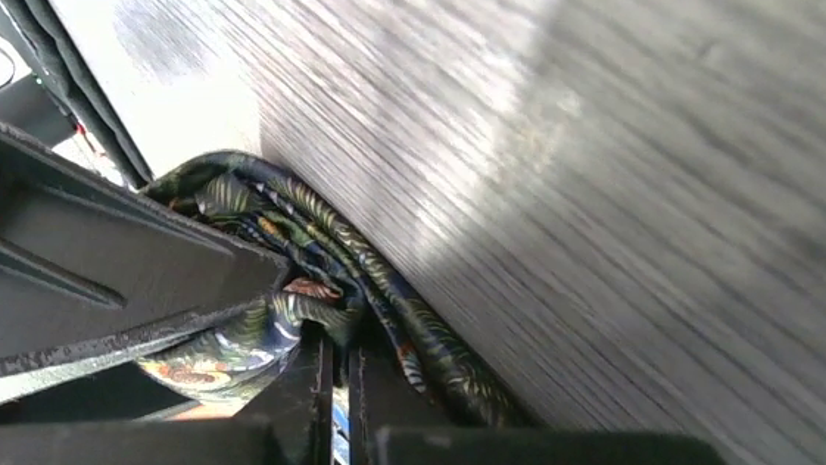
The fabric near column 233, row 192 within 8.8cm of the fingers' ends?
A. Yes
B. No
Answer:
A.
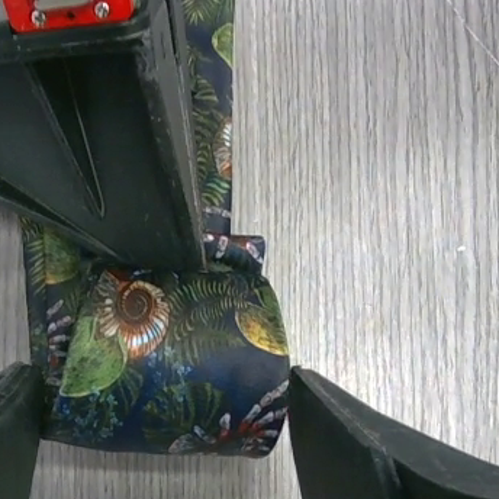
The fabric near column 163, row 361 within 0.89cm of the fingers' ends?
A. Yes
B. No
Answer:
B.
